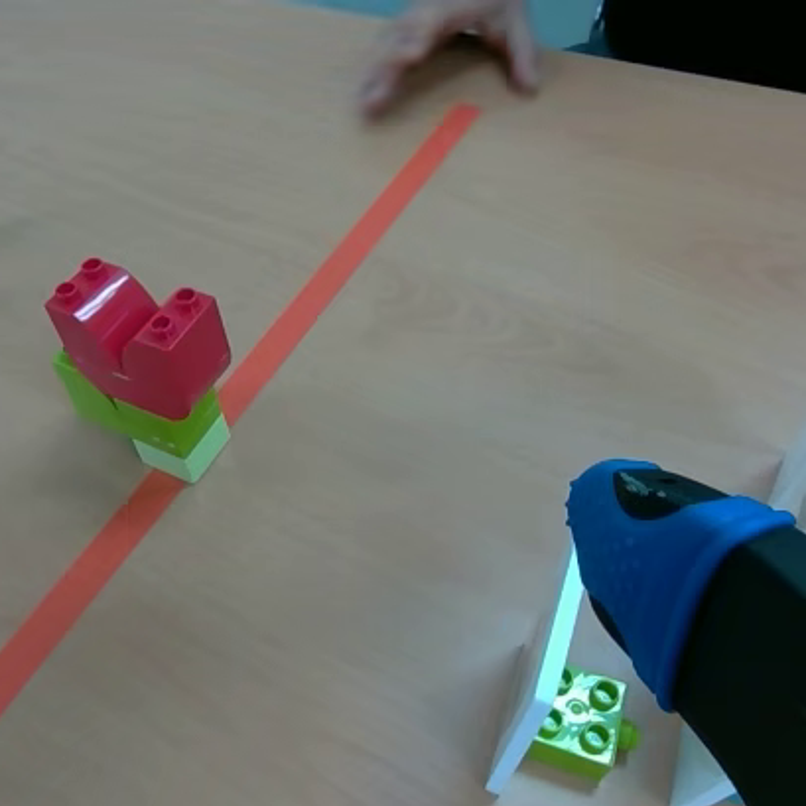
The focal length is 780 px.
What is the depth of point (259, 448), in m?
0.38
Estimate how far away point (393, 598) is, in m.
0.33
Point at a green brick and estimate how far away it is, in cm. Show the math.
Location: (586, 728)
Endpoints: (572, 773), (606, 679)
Size in pixels = sqrt((606 - 572)**2 + (773 - 679)**2) = 100 px
Real size ~ 3.6 cm
Distance from the camera = focal length * real size / size in pixels = 780 * 3.6 / 100 = 28.1 cm
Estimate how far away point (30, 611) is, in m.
0.34
